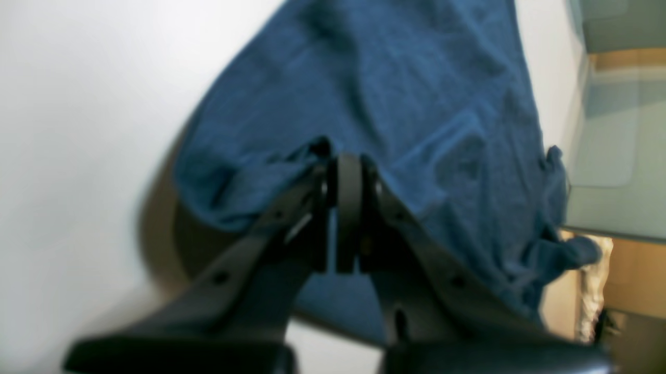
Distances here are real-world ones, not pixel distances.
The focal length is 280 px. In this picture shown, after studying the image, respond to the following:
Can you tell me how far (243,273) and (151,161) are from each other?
0.248ft

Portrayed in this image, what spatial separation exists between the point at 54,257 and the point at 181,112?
67mm

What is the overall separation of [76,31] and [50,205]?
6.0 cm

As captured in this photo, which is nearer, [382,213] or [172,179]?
[382,213]

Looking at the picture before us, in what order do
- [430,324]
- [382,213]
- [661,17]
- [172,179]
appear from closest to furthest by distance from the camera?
1. [430,324]
2. [382,213]
3. [172,179]
4. [661,17]

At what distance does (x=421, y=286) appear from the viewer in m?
0.07

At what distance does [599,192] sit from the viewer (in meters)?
0.60

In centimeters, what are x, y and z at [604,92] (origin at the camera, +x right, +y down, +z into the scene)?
(63.9, -23.6, 66.9)

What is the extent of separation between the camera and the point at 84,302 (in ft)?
0.33

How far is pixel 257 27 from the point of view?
137 mm

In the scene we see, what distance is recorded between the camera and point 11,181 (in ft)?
0.28

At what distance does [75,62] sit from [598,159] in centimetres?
85.4

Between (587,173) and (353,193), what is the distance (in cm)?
76.1

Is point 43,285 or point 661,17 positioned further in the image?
point 661,17

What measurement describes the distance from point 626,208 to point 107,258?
2.646ft

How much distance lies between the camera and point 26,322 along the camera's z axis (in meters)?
0.09

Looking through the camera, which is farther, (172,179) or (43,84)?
(172,179)

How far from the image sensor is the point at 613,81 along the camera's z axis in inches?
26.32

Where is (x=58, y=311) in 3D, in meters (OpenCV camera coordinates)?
(-0.095, 0.041, 0.094)

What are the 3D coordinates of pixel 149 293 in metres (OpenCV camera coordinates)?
(-0.077, 0.042, 0.114)

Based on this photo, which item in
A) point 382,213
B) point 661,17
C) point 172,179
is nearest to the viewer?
point 382,213

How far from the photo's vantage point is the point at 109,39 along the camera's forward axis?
3.92 inches

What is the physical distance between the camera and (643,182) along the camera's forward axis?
22.03 inches
